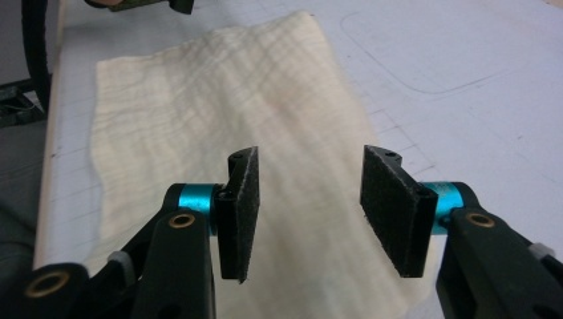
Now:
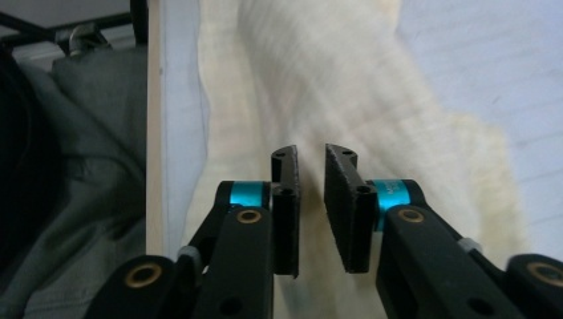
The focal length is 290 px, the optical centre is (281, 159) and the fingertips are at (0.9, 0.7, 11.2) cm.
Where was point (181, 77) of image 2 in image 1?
[74, 161]
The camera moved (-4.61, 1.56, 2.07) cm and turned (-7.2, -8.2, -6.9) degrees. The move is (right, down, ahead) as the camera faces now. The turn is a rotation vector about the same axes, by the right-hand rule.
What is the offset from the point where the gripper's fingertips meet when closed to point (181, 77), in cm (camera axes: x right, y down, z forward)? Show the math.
Match in image 1: (74, 161)
Lens distortion: small
Without the rotation = (74, 161) rotated by (7.2, 8.2, 6.9) degrees = (132, 105)
Parallax in x = 132 − 181 = -49 px
Pixels from centre = 132 − 281 = -149 px
Depth = (focal length × move right − pixels from centre × move ahead) ÷ parallax = (290 × (-4.61) − (-149) × 2.07) ÷ (-49) = (-1336.9 − (-308.43)) ÷ (-49) = -1028.47 ÷ (-49) = 21.0 cm
Right of the camera = (x − centre x) × depth ÷ focal length = (181 − 281) × 21.0 ÷ 290 = -7.2 cm
Down from the camera = (y − centre y) × depth ÷ focal length = (77 − 159) × 21.0 ÷ 290 = -5.9 cm
Offset = (right, down, depth) − fingertips = (-7.2, -5.9, 21.0) − (0.9, 0.7, 11.2) = (-8.1, -6.6, 9.8) cm
Would the fingertips close on that exact spot? no
